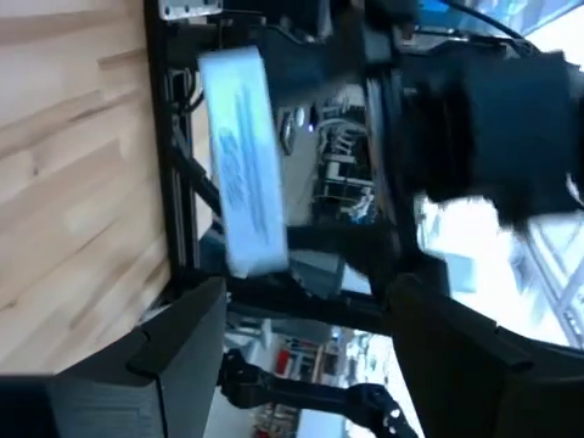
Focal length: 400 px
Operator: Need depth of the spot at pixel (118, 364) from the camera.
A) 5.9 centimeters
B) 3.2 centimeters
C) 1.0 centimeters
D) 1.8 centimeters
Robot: A
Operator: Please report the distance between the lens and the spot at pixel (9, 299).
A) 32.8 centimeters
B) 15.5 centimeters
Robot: A
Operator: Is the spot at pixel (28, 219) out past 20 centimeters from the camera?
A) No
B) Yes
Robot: B
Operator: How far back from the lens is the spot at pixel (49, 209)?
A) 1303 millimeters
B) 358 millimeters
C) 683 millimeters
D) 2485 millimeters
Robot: B
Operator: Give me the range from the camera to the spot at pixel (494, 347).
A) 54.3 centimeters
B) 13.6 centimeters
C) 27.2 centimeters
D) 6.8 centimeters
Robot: D
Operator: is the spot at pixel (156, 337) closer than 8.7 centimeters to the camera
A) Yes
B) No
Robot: A
